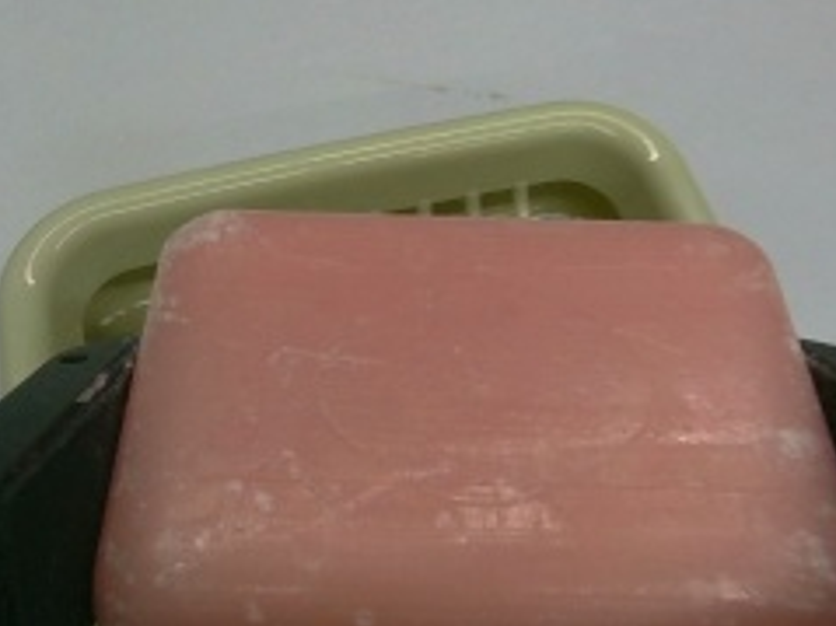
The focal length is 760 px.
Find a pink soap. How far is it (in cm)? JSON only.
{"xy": [480, 473], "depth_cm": 7.2}
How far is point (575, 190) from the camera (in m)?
0.15
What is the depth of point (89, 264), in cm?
13.2
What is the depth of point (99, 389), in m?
0.08
